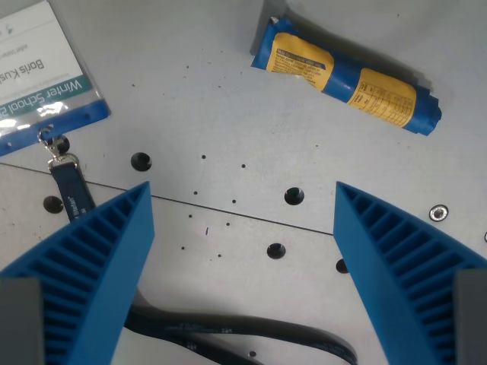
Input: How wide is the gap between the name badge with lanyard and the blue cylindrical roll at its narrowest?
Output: 17.4 centimeters
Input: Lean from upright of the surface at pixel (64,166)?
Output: 82°
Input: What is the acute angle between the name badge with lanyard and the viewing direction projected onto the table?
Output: 13°
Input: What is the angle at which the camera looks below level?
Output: 65°
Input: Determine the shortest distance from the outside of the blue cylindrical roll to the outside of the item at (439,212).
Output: 9.2 centimeters
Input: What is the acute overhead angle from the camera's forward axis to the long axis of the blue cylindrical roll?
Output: 68°
